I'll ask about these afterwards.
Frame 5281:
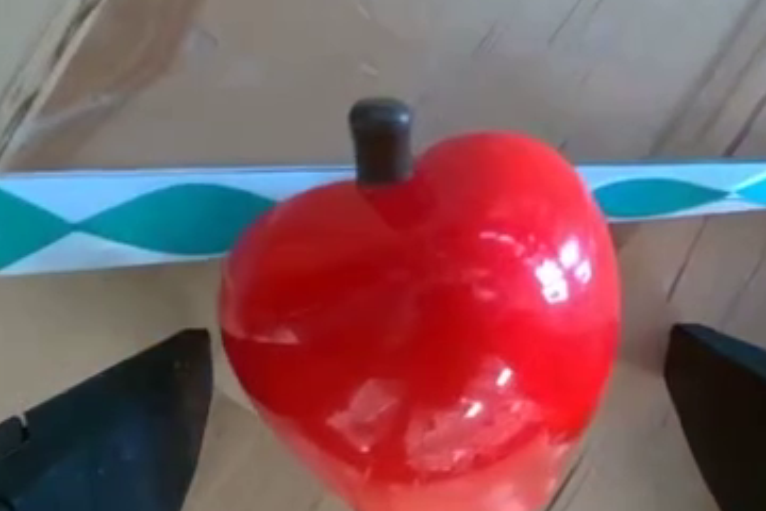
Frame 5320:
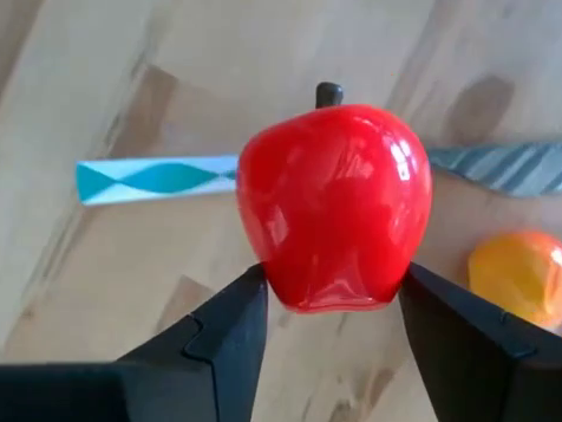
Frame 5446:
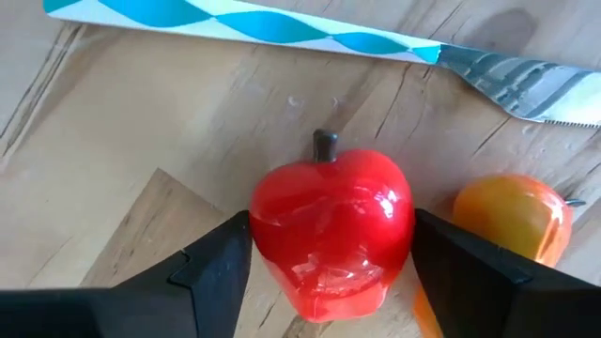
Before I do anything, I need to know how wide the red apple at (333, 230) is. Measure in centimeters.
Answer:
About 5.1 centimetres.
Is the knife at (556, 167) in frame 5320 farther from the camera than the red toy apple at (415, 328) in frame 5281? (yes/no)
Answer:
Yes.
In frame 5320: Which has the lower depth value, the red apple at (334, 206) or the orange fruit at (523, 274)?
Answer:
The red apple.
